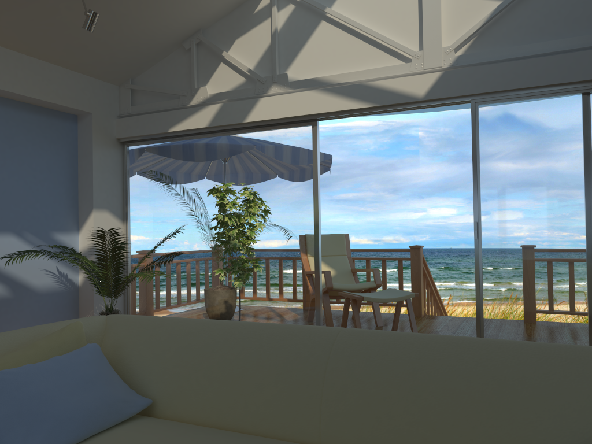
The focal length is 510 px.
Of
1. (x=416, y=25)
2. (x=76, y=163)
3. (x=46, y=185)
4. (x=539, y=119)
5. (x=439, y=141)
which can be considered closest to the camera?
(x=539, y=119)

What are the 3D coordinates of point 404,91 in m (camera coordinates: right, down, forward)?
(0.84, -1.02, 3.99)

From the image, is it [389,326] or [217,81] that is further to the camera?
[389,326]

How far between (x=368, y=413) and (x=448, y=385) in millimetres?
258

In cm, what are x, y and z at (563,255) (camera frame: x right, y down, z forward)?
(186, 23, 358)

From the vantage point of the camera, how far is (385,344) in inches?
66.8

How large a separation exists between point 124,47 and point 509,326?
4.06 metres

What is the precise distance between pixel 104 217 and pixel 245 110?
5.95 ft

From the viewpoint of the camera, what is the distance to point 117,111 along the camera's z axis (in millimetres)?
5292

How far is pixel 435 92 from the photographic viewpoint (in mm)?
3894

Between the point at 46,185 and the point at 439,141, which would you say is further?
the point at 439,141

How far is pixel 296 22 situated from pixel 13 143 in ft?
8.81

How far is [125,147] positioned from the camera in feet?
17.5

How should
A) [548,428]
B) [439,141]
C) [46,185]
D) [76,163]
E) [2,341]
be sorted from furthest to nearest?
[439,141], [76,163], [46,185], [2,341], [548,428]

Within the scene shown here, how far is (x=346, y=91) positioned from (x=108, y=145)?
252cm

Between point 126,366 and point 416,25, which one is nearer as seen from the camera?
point 126,366

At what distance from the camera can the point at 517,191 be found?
3.71m

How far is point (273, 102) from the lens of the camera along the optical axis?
448 cm

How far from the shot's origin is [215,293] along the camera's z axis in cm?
487

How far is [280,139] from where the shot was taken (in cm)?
459

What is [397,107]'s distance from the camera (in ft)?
13.3

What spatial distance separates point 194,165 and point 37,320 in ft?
6.58

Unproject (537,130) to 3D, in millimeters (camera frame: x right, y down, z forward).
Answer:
(1723, -649, 3652)
